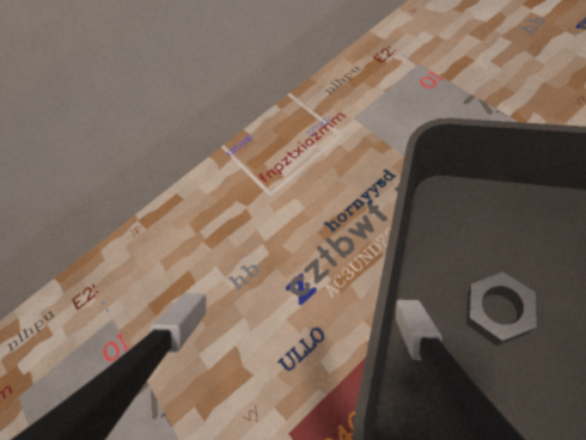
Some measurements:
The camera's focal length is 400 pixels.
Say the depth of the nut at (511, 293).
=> Close to 25.7 centimetres.
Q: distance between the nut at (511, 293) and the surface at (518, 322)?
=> It comes to 2.2 centimetres.
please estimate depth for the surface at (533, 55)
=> Approximately 35.4 centimetres.
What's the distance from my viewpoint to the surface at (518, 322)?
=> Maybe 24.2 centimetres.
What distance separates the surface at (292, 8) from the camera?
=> Depth: 62.4 centimetres.
